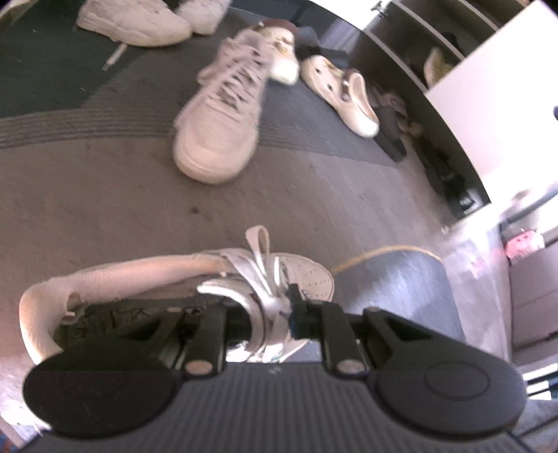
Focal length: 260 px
So how far away from us is pixel (x=265, y=30) in this picture?
A. 71.4 cm B. 17.6 cm C. 44.7 cm D. 28.0 cm
Answer:
C
So how far away from us is pixel (x=418, y=278) in this picture?
A. 193.4 cm B. 45.3 cm C. 93.6 cm D. 399.4 cm
Answer:
B
So how far away from us is pixel (x=187, y=232) in this picture?
A. 26.6 cm B. 42.4 cm
Answer:
A
